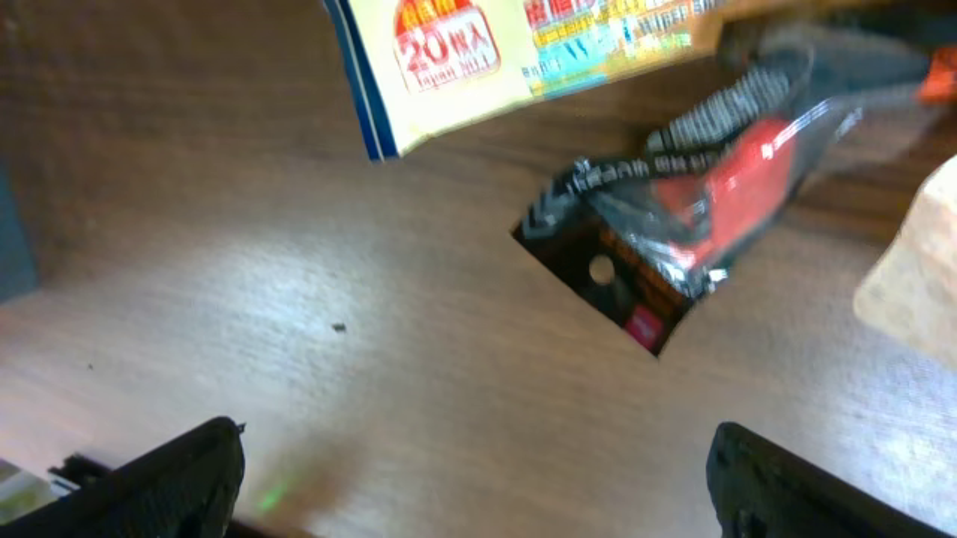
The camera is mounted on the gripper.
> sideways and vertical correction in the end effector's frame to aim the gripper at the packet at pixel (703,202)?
Right: 7.0 centimeters, up: 2.8 centimeters.
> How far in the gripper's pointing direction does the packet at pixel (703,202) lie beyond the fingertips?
Approx. 7.2 centimeters.
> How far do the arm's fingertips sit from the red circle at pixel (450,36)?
Approx. 13.6 centimeters.
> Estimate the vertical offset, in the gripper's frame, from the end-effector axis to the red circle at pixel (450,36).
Up: 7.4 centimeters.
